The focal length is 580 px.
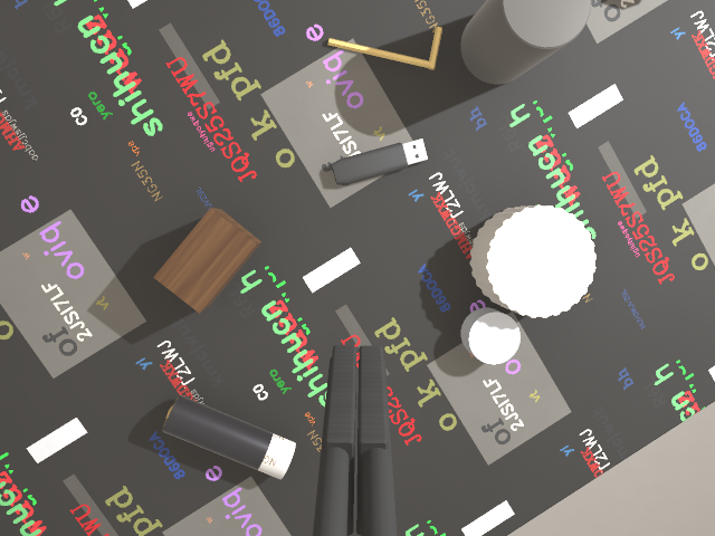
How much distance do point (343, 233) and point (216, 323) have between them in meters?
0.087

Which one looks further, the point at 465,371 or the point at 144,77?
the point at 465,371

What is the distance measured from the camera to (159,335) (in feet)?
1.052

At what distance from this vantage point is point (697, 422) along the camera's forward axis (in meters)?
1.248

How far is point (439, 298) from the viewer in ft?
1.094

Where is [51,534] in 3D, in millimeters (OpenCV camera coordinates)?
(-172, 150, 324)

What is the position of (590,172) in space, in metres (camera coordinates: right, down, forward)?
(0.136, -0.056, 0.335)

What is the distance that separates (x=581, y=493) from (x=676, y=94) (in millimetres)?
1114

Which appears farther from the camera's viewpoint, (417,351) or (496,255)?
(417,351)

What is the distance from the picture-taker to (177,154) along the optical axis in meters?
0.314

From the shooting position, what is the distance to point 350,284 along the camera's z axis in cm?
32.8

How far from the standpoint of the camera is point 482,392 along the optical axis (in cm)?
34.0

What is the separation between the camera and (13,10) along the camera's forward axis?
300 millimetres

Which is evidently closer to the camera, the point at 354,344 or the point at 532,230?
the point at 532,230

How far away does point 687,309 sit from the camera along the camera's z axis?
0.348m

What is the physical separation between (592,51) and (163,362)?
0.987 feet

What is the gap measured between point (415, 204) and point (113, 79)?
6.96 inches
